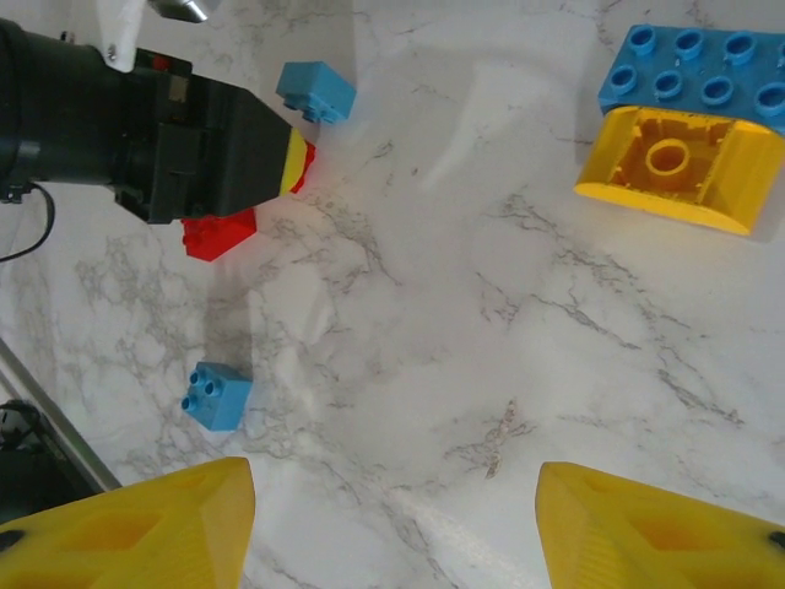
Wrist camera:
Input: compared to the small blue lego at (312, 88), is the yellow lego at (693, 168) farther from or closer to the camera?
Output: closer
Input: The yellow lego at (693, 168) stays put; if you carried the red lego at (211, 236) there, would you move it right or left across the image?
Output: right
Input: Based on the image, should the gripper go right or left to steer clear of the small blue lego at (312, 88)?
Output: right
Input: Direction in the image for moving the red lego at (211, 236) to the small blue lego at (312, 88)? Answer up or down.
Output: up
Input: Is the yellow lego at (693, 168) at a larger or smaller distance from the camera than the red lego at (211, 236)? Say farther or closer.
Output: closer
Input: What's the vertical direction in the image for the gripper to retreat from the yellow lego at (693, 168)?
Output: down
